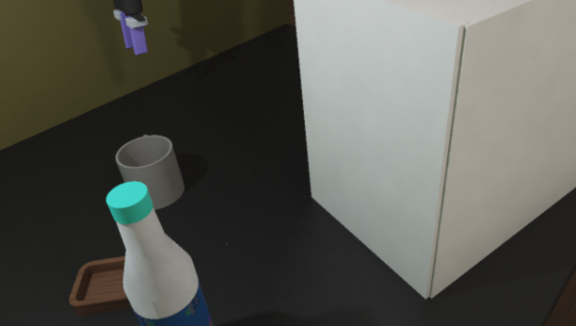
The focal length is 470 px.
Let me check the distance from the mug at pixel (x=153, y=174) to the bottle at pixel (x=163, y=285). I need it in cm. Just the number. 29.2
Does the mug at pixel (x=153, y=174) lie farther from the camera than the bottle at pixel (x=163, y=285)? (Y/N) Y
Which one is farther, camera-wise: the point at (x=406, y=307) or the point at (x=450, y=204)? point at (x=406, y=307)
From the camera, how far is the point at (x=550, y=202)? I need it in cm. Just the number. 61.1
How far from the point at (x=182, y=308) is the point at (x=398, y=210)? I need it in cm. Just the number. 24.0
